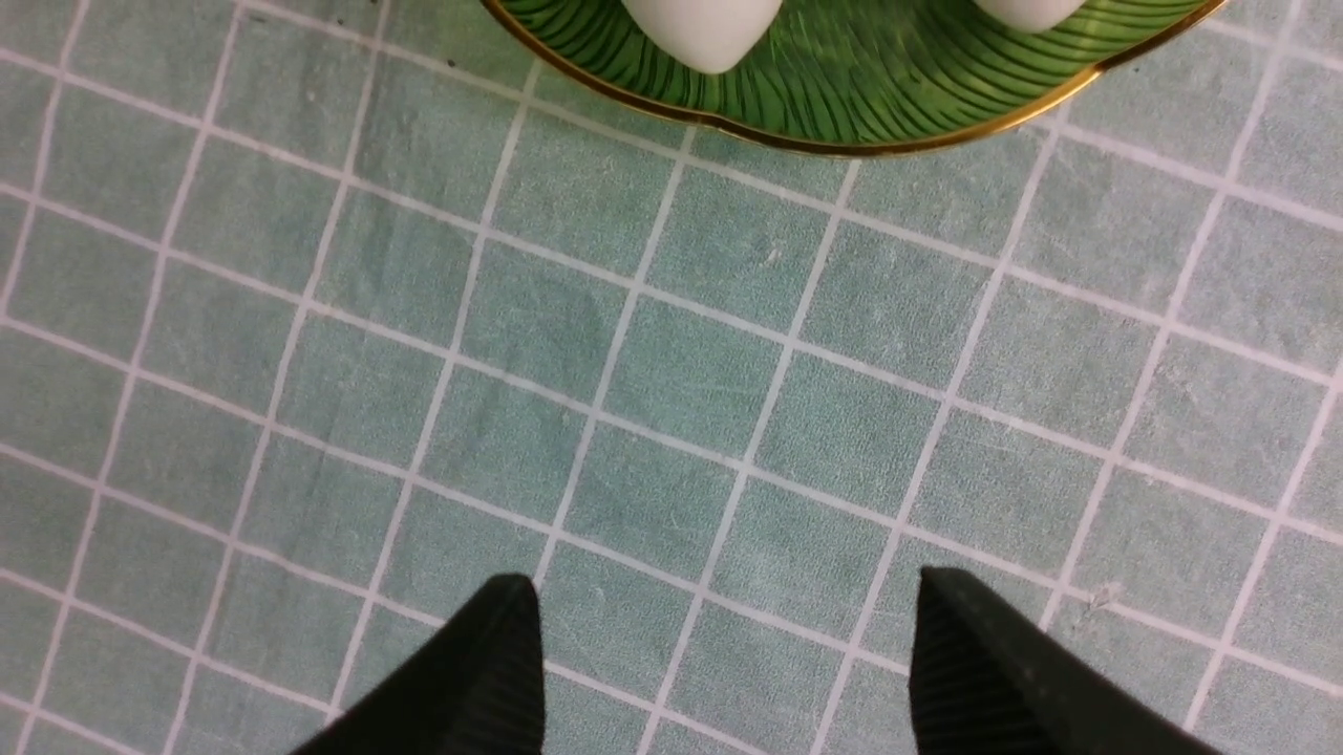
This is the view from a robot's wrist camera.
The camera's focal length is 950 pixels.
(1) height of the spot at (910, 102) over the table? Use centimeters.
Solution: It's 1.9cm up.
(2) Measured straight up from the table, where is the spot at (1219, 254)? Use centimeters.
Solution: Its height is 0.0cm.
